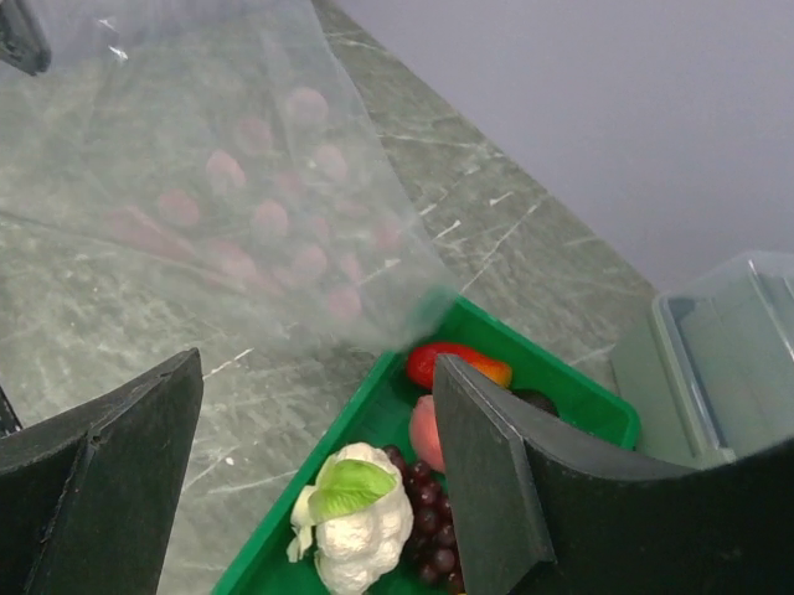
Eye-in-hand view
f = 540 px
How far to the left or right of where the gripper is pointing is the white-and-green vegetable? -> Right 1.6 centimeters
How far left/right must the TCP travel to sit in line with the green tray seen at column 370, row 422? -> Right 3.7 centimeters
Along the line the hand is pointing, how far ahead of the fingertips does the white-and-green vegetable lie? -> 4.5 centimeters
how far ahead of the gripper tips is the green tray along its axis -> 16.9 centimeters
